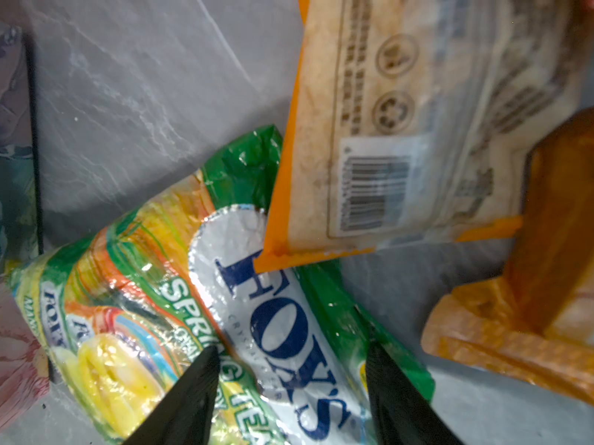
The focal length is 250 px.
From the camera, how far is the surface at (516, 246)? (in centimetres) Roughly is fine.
approximately 8 cm

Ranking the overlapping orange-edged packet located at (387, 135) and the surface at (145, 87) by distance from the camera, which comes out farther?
the surface at (145, 87)

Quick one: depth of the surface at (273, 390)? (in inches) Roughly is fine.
approximately 3 in

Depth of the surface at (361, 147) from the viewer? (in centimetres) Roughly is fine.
approximately 6 cm

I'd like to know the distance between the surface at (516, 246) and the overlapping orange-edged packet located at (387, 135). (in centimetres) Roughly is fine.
approximately 6 cm

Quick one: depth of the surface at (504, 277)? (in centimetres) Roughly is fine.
approximately 8 cm

